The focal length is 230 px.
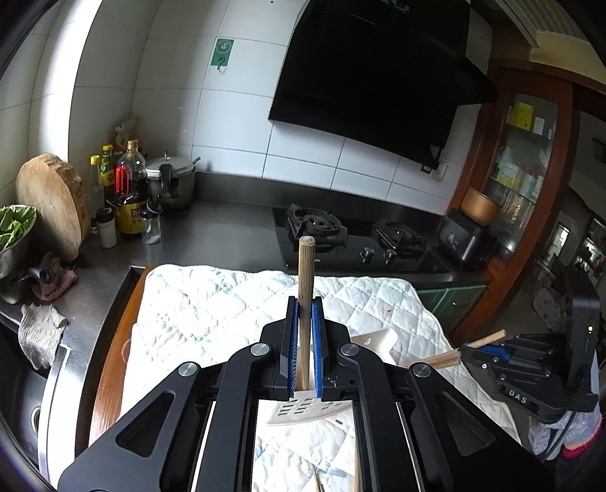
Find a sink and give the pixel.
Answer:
(23,379)

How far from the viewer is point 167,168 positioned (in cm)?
66.2

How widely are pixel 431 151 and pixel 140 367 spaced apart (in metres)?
1.417

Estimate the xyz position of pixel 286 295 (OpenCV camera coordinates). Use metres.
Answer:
(-0.045, 0.121, 0.549)

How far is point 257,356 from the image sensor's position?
73mm

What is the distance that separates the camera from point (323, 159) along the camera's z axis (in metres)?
1.036

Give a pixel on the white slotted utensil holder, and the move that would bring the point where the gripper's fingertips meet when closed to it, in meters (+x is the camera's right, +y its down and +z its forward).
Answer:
(299, 411), offset (-0.008, 0.189, 0.126)

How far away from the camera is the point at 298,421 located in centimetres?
28.5

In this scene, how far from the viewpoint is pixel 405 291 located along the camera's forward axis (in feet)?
2.199

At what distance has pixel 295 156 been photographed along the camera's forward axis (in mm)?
1003

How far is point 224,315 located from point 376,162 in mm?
1007

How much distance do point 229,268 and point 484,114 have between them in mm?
1664

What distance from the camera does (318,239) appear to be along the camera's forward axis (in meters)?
0.856

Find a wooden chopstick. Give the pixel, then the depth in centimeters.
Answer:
(305,288), 12.3 centimeters

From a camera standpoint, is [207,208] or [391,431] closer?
[391,431]

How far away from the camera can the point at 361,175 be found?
1.117m

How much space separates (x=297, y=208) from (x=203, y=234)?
15.36 inches

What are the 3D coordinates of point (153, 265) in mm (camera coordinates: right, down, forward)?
(-408, 57, 528)

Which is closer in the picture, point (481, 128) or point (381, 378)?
point (381, 378)
